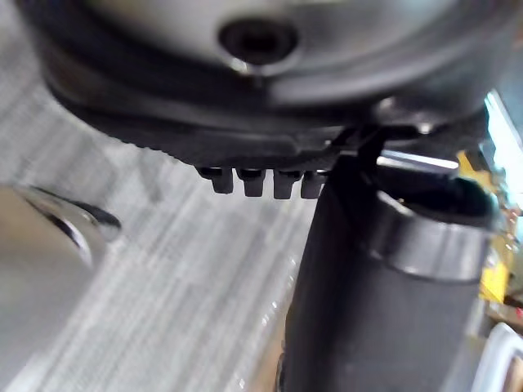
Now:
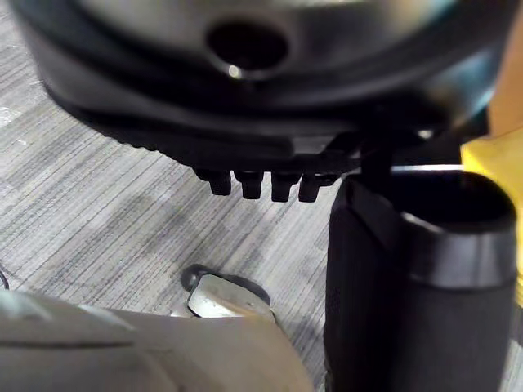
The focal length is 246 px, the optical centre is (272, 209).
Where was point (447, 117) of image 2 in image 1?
on the gripper
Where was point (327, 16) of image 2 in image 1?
on the gripper
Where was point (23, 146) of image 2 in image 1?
out of view
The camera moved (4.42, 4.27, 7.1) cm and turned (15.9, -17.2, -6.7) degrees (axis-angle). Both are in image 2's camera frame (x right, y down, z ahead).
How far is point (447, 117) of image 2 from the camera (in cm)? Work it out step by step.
Same point in image 1: it moves with the camera, so can't triangulate
Depth by eye ≈ 4.8 cm
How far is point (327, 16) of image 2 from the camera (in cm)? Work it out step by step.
Same point in image 1: it moves with the camera, so can't triangulate
Depth by eye ≈ 3.8 cm
